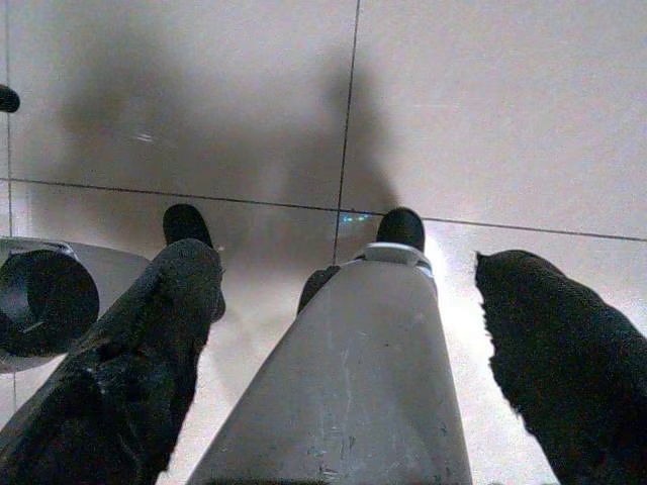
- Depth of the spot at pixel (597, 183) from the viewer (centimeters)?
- 52.7 centimeters.
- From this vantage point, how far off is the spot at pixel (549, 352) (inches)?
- It's roughly 2.9 inches from the lens.
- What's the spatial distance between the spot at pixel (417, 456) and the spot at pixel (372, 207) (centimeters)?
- Around 48.5 centimeters.
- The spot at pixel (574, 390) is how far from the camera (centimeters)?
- The spot at pixel (574, 390) sits about 6.8 centimeters away.
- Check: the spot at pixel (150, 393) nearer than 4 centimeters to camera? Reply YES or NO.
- NO
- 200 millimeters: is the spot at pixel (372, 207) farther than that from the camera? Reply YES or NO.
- YES
